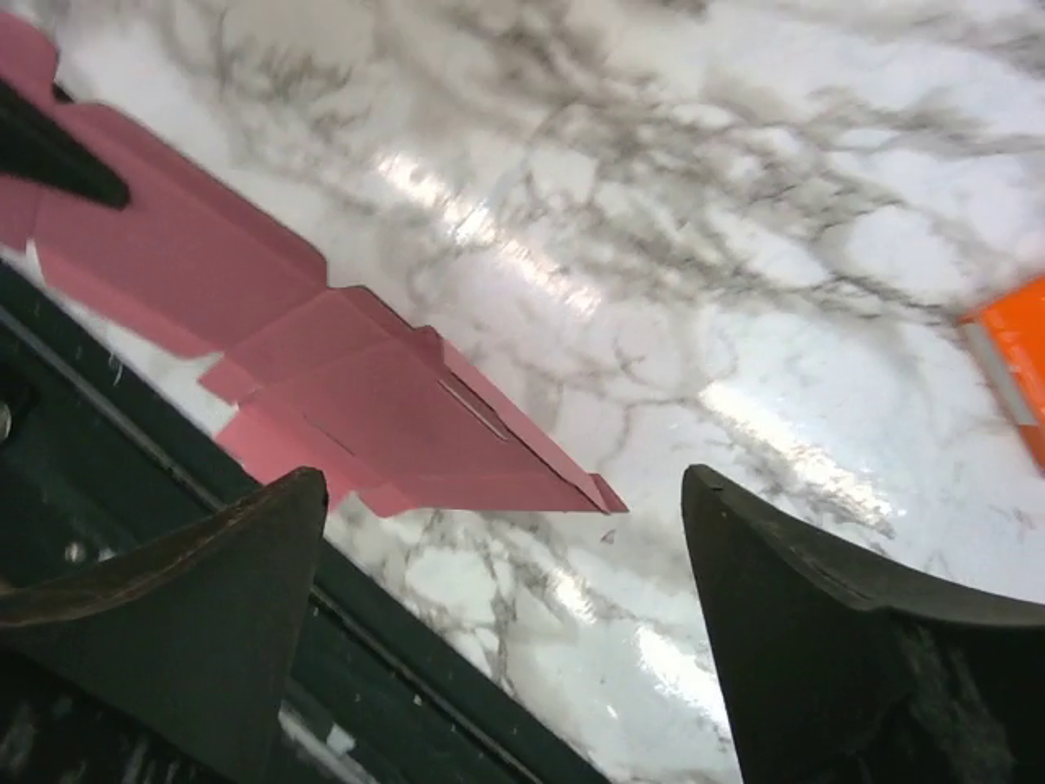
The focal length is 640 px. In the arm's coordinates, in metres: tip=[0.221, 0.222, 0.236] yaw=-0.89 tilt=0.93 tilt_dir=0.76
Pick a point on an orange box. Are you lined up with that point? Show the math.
Orange box: pixel (1003, 334)
Spot straight below the gripper: (537, 461)
Error right in the image ≈ 0.225 m
Error up in the image ≈ 0.056 m
Image right, in the arm's axes = (cos(yaw), sin(yaw)) = (cos(-0.89), sin(-0.89)) = (0.629, -0.777)
Image up, in the arm's axes = (-sin(yaw), cos(yaw)) = (0.777, 0.629)
Move = error right · image right + error up · image up = 0.225 · (0.629, -0.777) + 0.056 · (0.777, 0.629) = (0.185, -0.140) m
Goal = tip + move = (0.221, 0.222) + (0.185, -0.140) = (0.406, 0.082) m
Length of the move = √(0.185² + (-0.140)²) = 0.232 m
Lined up (within 0.02 m)? 0.232 ≥ 0.02, so no
